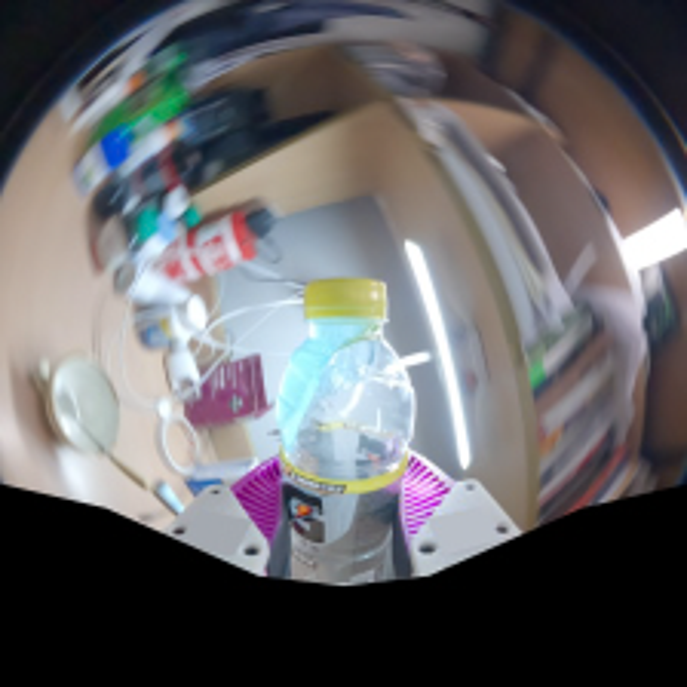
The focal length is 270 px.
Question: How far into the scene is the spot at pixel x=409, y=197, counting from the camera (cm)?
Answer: 34.8

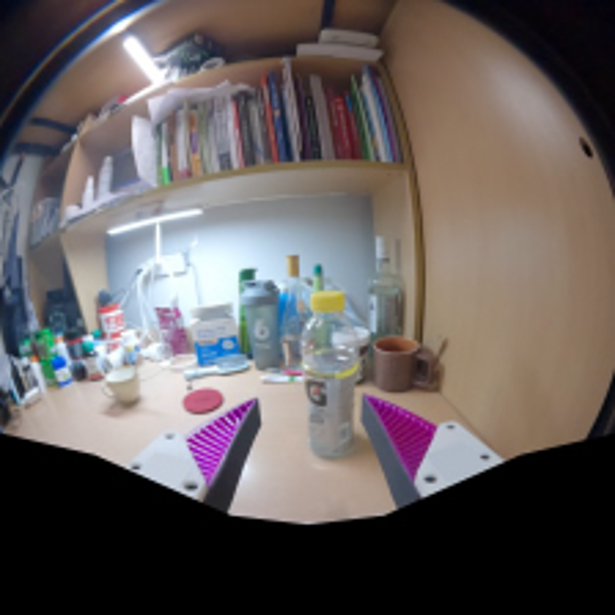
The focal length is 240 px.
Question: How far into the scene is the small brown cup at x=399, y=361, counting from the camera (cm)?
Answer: 44.3

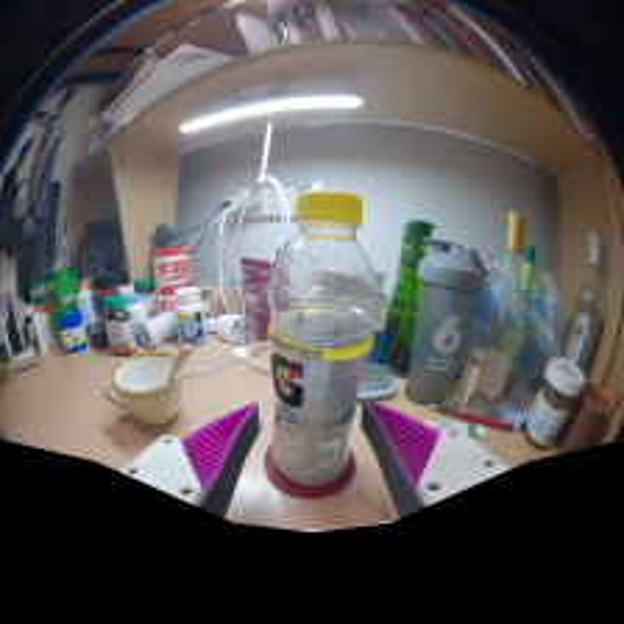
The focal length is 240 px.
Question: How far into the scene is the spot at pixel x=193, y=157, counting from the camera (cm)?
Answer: 60.3

